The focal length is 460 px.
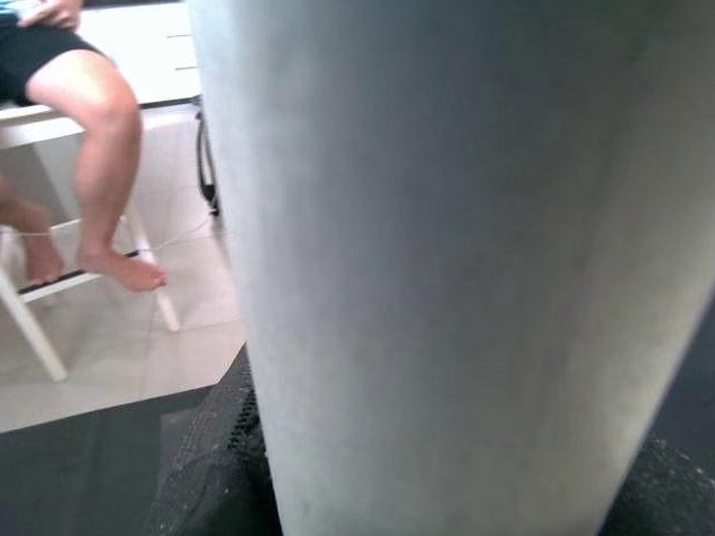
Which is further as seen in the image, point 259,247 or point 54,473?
point 54,473

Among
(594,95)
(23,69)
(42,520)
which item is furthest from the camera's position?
(23,69)

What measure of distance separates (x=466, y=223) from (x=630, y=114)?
0.01 m

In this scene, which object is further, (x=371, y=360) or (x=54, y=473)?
(x=54, y=473)

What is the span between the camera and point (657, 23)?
3.4 cm

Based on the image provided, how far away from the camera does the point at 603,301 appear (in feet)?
0.15

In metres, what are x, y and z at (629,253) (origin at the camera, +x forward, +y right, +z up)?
(0.042, 0.025, 0.001)

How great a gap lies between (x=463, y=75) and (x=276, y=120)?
17 millimetres

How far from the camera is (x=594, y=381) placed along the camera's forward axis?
5.0 centimetres

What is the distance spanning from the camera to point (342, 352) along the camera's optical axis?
0.05 m

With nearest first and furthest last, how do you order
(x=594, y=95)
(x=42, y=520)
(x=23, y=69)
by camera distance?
1. (x=594, y=95)
2. (x=42, y=520)
3. (x=23, y=69)

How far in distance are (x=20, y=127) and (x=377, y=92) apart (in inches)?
44.32

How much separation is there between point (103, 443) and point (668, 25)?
0.25m

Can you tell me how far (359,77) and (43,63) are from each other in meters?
1.09

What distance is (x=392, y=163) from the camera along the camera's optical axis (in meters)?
0.04

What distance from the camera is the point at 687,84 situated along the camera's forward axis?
0.118ft

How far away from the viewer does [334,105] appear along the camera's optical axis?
3.9 centimetres

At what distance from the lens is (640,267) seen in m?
0.04

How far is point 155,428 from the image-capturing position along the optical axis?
0.22m

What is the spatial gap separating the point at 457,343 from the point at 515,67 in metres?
0.03

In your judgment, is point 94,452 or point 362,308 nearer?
point 362,308

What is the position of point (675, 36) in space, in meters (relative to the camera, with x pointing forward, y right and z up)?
(0.034, 0.024, 0.018)

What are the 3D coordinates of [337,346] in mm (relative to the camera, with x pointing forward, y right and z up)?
(50, -2, -9)
